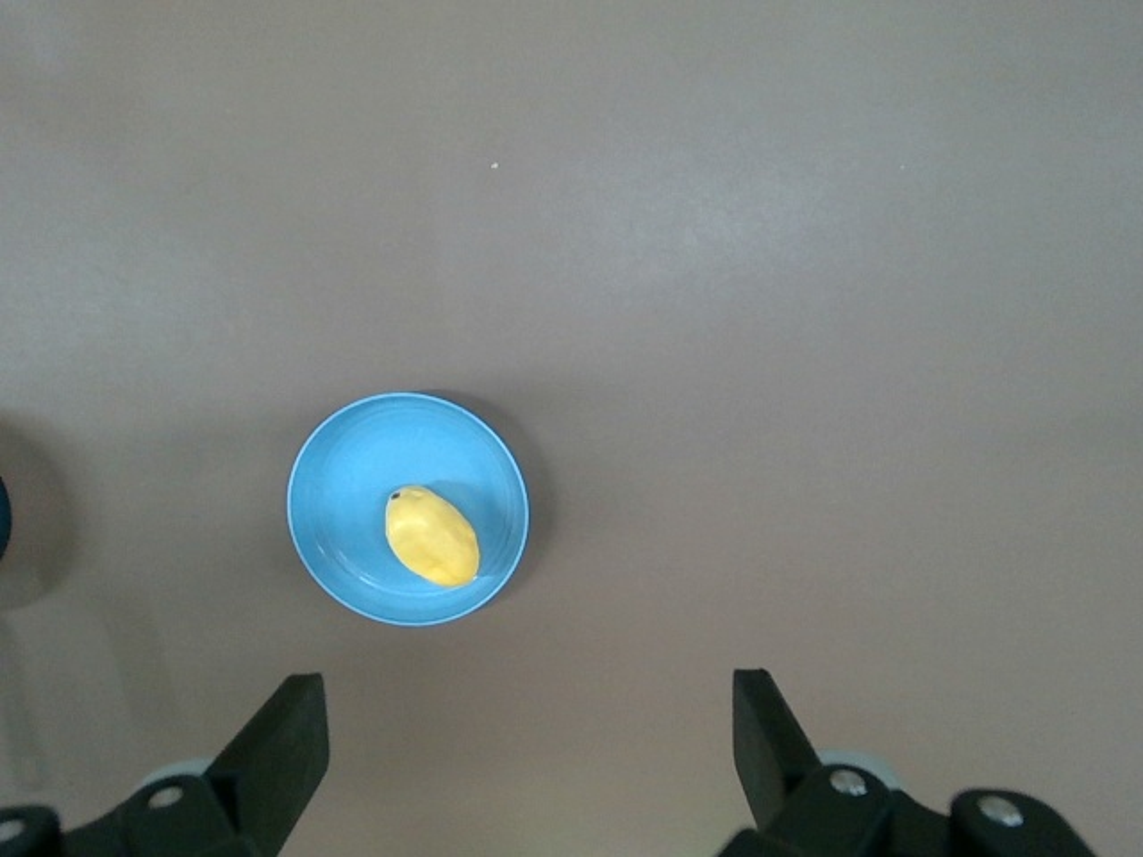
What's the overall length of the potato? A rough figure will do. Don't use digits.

Nine centimetres.

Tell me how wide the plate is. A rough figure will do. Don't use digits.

Twenty centimetres.

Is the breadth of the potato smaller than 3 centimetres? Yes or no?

No.

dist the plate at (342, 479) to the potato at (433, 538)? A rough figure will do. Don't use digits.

Eleven centimetres.

